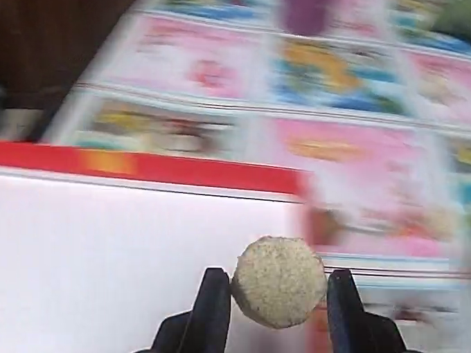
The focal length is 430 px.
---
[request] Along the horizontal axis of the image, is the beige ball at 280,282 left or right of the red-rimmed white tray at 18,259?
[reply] right
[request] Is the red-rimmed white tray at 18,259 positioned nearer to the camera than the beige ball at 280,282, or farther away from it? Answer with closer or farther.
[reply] farther
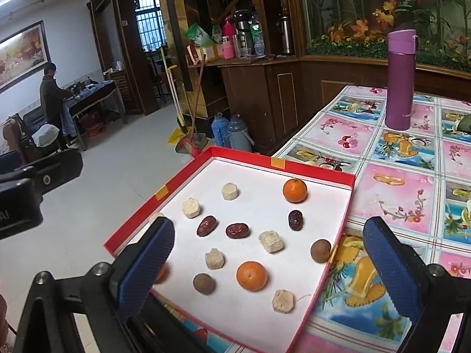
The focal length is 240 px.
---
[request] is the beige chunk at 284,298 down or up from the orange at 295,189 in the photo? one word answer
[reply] down
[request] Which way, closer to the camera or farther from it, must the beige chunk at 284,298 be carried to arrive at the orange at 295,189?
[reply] farther
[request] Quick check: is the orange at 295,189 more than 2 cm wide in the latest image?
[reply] yes
